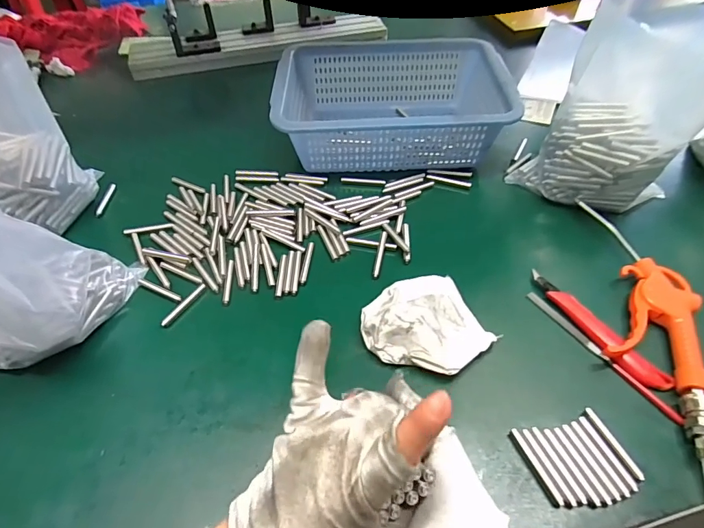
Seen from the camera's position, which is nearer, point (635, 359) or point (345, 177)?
point (635, 359)

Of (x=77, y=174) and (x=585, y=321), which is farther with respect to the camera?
(x=77, y=174)

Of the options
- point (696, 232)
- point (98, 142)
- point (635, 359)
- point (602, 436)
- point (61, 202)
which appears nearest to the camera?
point (602, 436)

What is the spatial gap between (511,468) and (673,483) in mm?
119

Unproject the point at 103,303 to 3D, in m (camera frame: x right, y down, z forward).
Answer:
(-0.251, 0.040, 0.431)

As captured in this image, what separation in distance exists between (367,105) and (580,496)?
1.968 ft

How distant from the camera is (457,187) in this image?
0.578 meters

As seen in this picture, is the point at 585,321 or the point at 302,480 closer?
the point at 302,480

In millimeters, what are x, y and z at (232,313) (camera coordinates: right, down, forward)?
(-124, 51, 444)

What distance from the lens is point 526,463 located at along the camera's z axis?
0.336m

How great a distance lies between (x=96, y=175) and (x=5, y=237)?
29.7 cm

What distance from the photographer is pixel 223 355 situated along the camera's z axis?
1.351ft

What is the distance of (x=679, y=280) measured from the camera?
43.8 centimetres

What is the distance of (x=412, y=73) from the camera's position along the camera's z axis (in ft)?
2.235

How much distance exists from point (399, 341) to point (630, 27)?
378 mm

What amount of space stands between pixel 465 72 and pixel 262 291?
0.474 meters

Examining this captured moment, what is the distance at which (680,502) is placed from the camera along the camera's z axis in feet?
1.042

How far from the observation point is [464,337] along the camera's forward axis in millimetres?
393

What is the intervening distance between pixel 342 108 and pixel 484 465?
57.1 centimetres

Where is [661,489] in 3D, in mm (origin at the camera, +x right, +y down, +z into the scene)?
(231, 169, 323)

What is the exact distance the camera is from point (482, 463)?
13.30 inches

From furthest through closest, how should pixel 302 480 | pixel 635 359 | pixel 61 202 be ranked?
1. pixel 61 202
2. pixel 635 359
3. pixel 302 480

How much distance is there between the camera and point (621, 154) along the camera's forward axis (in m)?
0.461
